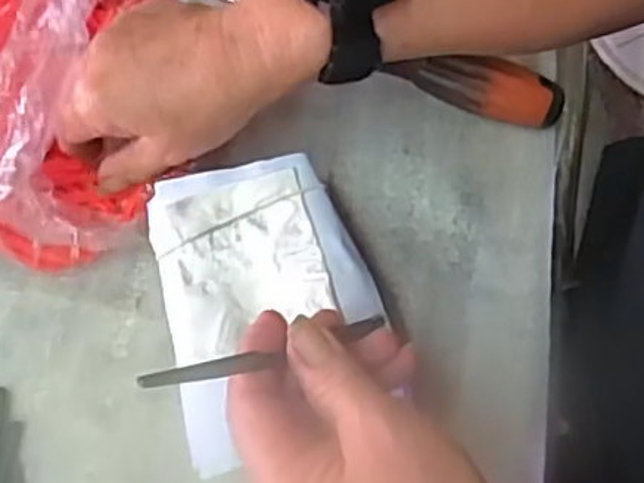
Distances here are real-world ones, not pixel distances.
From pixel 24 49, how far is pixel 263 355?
180mm

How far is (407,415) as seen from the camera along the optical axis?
0.29 metres

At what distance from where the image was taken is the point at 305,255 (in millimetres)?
380

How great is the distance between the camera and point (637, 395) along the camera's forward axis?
371mm

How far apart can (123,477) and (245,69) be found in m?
0.19

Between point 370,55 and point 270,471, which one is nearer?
point 270,471

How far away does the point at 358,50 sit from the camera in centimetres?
36.3

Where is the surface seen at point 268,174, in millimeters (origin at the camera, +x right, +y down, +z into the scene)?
(-24, -32, 392)

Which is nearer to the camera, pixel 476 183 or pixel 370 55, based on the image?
pixel 370 55

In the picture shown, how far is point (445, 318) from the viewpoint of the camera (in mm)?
413

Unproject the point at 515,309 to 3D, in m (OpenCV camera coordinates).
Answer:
(0.095, 0.033, 0.410)

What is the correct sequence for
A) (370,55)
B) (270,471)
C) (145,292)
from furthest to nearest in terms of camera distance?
(145,292), (370,55), (270,471)

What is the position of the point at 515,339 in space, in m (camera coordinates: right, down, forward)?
(0.093, 0.046, 0.403)

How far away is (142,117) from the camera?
1.209ft

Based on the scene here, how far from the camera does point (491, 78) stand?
415 millimetres

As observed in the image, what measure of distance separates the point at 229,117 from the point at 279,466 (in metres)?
0.16

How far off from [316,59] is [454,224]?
4.66 inches

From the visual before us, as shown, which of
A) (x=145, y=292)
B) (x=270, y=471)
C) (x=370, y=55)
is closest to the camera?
(x=270, y=471)

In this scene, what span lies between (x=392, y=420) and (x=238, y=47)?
0.17 metres

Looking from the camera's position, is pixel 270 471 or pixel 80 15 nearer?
pixel 270 471

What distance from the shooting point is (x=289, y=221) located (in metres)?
0.39

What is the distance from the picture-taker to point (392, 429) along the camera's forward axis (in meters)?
0.28

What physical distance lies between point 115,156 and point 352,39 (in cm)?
12.8
